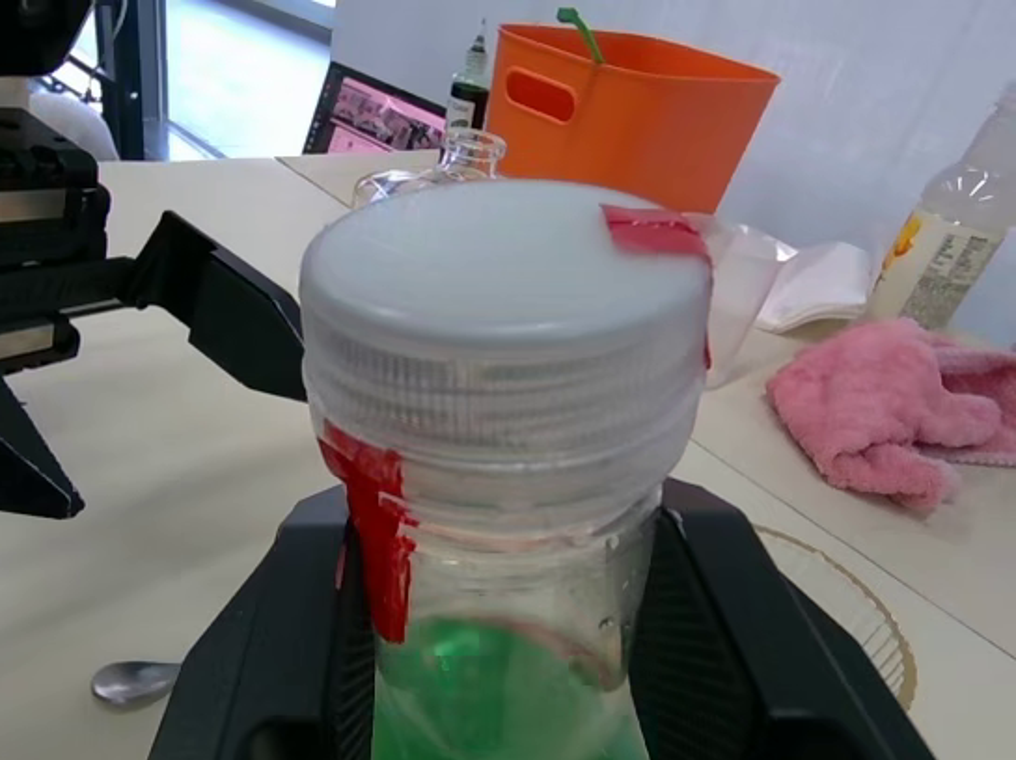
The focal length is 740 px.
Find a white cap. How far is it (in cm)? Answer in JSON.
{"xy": [487, 343], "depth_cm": 5.7}
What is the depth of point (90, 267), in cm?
18.1
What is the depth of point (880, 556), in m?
0.362
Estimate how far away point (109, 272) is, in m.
0.185
